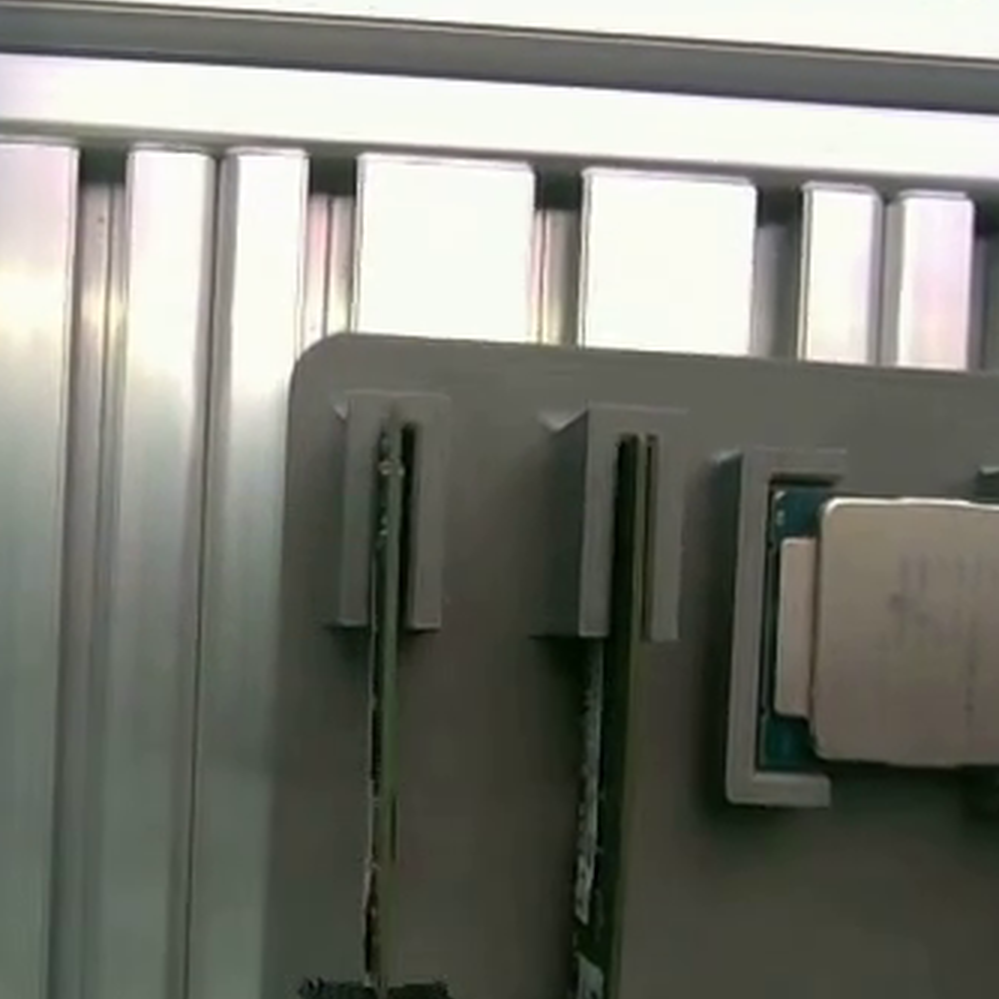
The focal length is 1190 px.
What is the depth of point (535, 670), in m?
0.201
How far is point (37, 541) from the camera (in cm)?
20.5
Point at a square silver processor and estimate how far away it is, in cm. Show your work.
Location: (928, 586)
Opposite edges: (915, 767), (928, 500)
Apparent size = √((928 − 915)² + (767 − 500)²) = 267 px
Actual size ≈ 4.3 cm
Depth = focal length × actual size ÷ apparent size = 1190 × 4.3 ÷ 267 = 19.2 cm
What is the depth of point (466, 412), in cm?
20.1
